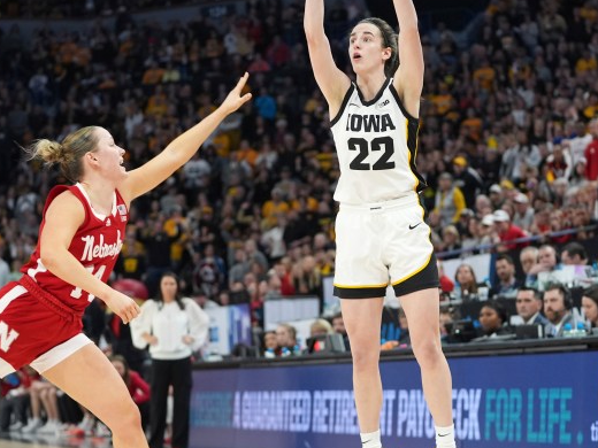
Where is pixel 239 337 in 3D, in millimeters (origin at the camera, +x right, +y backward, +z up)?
(-813, -17607, -1556)

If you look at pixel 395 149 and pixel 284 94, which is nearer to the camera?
pixel 395 149

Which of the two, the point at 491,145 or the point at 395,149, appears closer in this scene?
the point at 395,149

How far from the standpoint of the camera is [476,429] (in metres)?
11.1

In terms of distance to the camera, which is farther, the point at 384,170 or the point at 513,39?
the point at 513,39

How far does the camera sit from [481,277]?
49.1 feet

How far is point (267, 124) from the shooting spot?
27715mm

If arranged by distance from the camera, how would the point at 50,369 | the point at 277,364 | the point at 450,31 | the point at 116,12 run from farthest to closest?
the point at 116,12
the point at 450,31
the point at 277,364
the point at 50,369

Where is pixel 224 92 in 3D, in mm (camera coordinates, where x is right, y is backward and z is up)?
(-1663, -28720, 2956)

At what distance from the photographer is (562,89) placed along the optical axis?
21505mm

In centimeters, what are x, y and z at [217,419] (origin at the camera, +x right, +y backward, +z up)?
(-98, -1551, -237)

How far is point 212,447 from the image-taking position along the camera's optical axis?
50.7 ft

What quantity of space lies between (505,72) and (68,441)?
11.3 metres

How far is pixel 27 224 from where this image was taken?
87.9 feet

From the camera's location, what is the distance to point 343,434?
1264cm

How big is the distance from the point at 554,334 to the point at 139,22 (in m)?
24.2

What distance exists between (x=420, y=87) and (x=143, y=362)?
12.8 metres

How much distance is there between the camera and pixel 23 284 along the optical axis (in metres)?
6.25

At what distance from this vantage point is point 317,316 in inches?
669

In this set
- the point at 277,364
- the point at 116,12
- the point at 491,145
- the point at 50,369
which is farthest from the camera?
the point at 116,12

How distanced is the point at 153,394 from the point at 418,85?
29.2 ft

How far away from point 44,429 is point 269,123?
10.1 m

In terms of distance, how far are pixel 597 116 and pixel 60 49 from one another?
18.0 m
